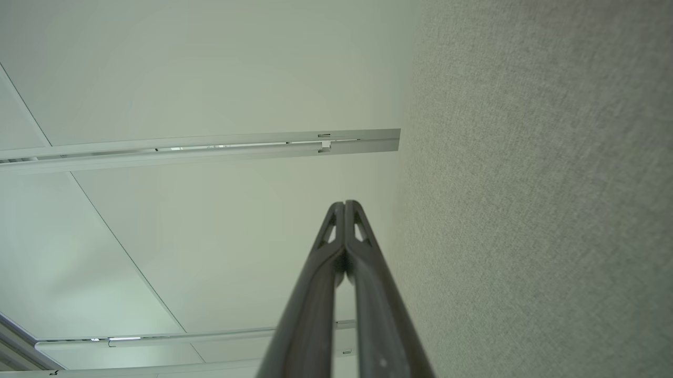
the point at <436, 334> depth (from camera) (metres) = 0.295
the point at <113, 77> depth from viewpoint (metres) = 0.592
sensor-to-point at <581, 251> distance (metres) = 0.125
measured depth of the point at <329, 188> (metres) = 0.820
deeper of the point at <537, 19> and the point at <236, 113> = point at <236, 113>
sensor-to-point at <625, 106> distance (metres) = 0.101
distance between the point at <436, 334> and the point at <236, 113> (metres) = 0.637
